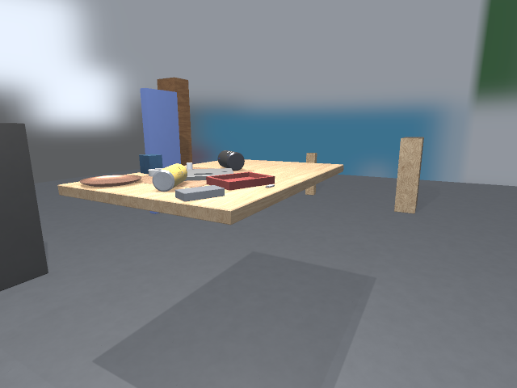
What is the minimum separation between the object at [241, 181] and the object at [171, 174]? 5.5 centimeters
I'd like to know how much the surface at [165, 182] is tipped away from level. 90°
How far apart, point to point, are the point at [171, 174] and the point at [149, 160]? 32.6 centimeters
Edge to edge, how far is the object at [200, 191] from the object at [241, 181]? 3.8 centimeters
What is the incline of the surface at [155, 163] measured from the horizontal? 90°
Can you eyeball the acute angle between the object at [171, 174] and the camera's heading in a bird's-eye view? 1°
